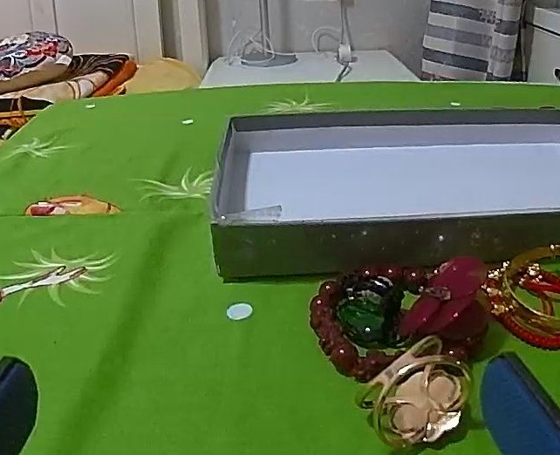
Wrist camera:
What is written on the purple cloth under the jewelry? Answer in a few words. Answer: The cloth is green, not purple.
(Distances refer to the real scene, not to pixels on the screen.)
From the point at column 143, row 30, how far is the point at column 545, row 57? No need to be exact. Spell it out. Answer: one hundred eight centimetres
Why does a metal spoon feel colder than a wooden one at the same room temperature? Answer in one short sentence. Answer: Metal conducts heat away from your hand faster than wood does.
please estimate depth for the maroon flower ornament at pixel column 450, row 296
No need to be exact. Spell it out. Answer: twenty-two centimetres
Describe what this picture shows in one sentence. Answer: An open, empty box and a small pile of colorful jewelry rest on a green patterned cloth, with a gripper's dark blue fingertips at the lower edges.
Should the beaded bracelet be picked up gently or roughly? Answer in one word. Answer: Gently
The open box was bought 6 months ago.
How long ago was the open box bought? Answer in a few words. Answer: 6 months ago
